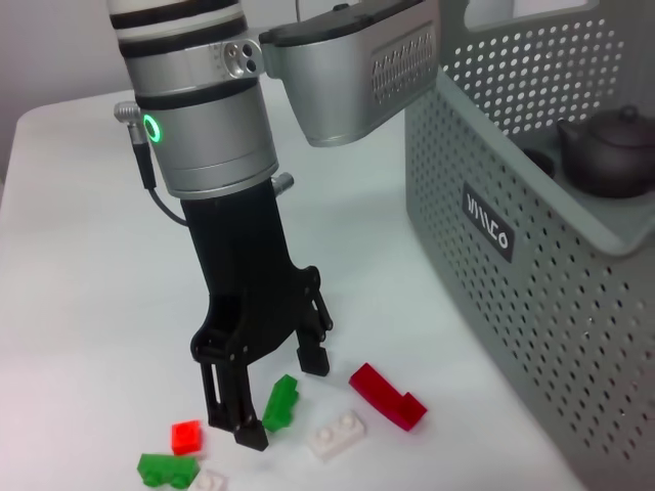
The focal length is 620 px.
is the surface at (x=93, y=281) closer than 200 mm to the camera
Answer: No
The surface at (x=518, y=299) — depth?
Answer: 336 mm
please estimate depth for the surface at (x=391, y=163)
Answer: 573 mm
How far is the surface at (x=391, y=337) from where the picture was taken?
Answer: 422 mm
